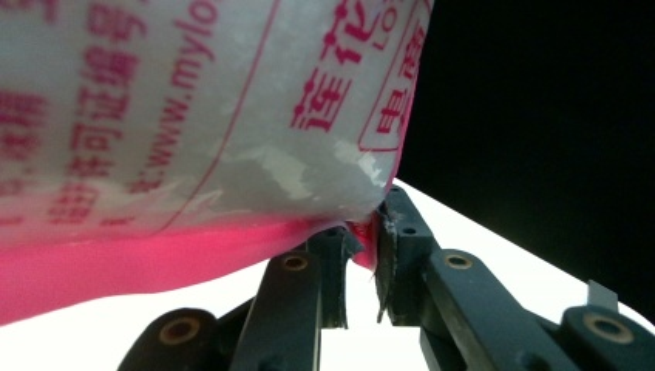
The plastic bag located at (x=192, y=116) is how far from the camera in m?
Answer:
0.046 m.
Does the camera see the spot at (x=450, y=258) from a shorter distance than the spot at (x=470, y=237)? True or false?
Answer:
True.
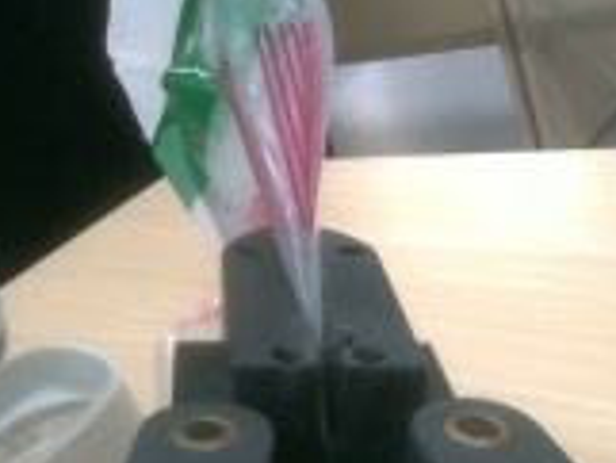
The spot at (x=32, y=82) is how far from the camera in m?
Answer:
1.458 m.
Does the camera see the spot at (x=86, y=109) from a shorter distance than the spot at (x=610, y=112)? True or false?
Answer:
True.
